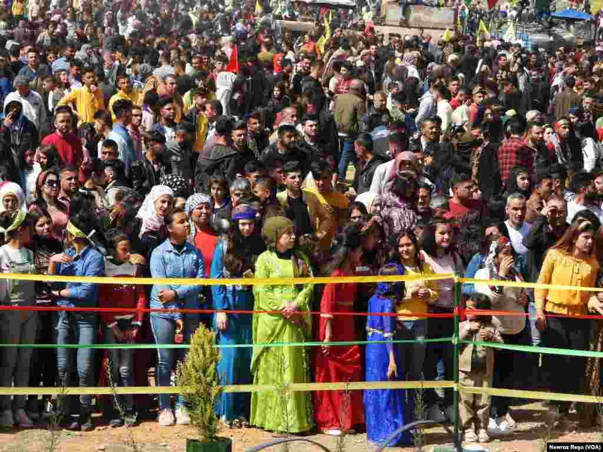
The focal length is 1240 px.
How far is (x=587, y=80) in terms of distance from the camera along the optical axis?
21.8m

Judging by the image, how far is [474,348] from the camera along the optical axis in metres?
8.79

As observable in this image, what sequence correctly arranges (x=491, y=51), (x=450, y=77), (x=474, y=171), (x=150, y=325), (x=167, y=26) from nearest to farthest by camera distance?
(x=150, y=325) < (x=474, y=171) < (x=450, y=77) < (x=491, y=51) < (x=167, y=26)

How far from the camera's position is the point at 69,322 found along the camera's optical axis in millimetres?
8859

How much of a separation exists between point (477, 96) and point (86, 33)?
12.2 m

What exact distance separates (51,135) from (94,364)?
465cm

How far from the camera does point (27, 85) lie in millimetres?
15469

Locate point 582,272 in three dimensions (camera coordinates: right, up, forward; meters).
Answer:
(2.08, -0.34, 9.15)

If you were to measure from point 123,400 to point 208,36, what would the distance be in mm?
24127

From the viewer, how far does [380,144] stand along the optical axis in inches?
612

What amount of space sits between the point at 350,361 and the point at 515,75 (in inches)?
610

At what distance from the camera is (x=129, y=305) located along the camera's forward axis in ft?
29.6

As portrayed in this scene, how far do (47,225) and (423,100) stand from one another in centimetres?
1024

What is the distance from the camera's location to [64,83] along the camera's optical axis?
18234 millimetres

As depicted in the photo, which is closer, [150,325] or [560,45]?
[150,325]

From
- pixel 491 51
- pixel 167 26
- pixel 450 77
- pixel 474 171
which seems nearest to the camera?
pixel 474 171

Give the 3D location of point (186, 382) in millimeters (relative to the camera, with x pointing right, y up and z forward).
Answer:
(-592, -808, 6395)

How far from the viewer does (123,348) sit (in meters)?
9.00

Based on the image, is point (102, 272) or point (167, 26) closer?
point (102, 272)

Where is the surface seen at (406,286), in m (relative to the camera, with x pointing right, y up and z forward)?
(0.76, -0.44, 8.94)

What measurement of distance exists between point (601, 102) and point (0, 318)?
1264 centimetres

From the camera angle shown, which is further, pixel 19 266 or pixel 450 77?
pixel 450 77

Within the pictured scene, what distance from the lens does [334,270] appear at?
9.02 m
